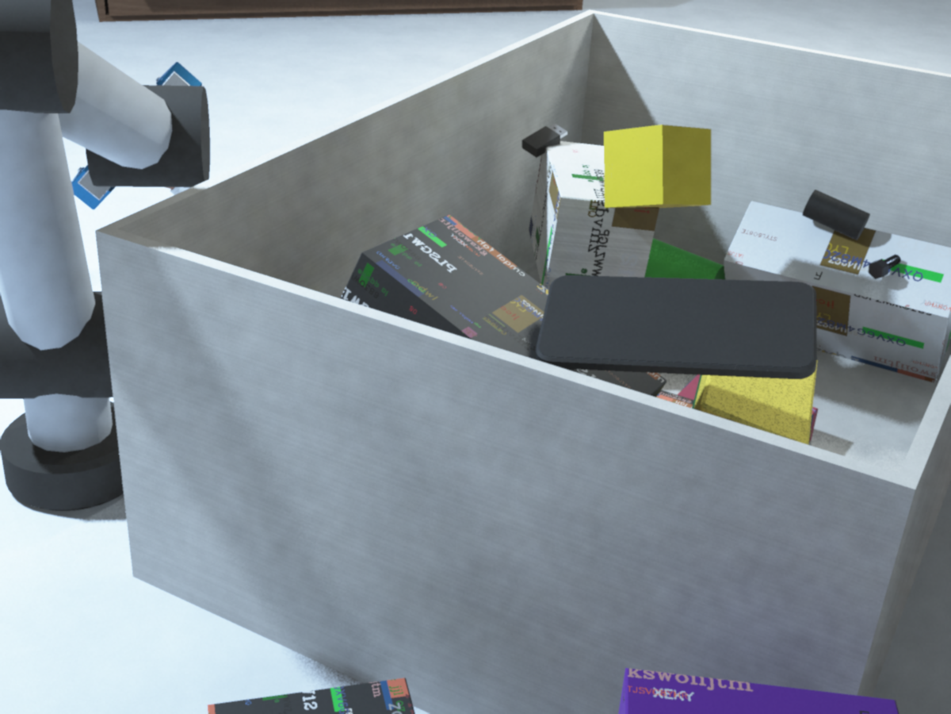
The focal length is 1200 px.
Operator: Which of the plug located at (x=543, y=140) or the phone located at (x=681, y=326) is the shorter distance from the camera?
Robot: phone
Operator: Give me the direct distance from the spot at pixel (x=96, y=62) to the spot at pixel (x=772, y=431). Report lengths in centimeters. No need to be exact. Digits only.
Robot: 43
Operator: How far from the camera would you say the spot at pixel (x=772, y=431) is in centimeters? No need to be exact. Digits only.
Robot: 70
Operator: Determine the distance from the box located at (x=584, y=220) to the spot at pixel (x=283, y=412). Report lengths in centimeters. No need to be exact. Digits only.
Robot: 33
